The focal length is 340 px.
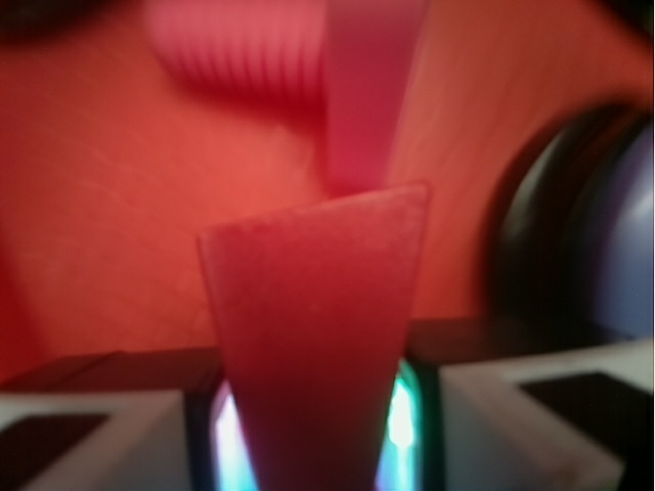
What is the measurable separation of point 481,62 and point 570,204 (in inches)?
1.82

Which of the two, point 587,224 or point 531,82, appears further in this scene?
point 531,82

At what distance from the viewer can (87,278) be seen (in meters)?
0.09

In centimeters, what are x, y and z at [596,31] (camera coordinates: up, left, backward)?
(6.4, -8.3, -8.5)

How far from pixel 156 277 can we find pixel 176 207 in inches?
0.77

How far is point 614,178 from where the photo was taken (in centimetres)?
5.9

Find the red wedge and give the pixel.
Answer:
(312,339)

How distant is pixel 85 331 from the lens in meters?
0.09

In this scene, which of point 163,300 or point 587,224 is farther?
point 163,300

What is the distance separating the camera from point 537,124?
3.40 inches

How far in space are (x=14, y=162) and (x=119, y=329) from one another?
56 mm

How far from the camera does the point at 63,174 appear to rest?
0.09 metres

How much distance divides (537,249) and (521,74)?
0.05m

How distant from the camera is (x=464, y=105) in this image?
0.285ft

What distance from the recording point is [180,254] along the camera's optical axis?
89 mm

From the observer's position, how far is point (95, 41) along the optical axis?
0.279 ft

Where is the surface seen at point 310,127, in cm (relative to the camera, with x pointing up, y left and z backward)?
(3.1, 0.0, -8.6)
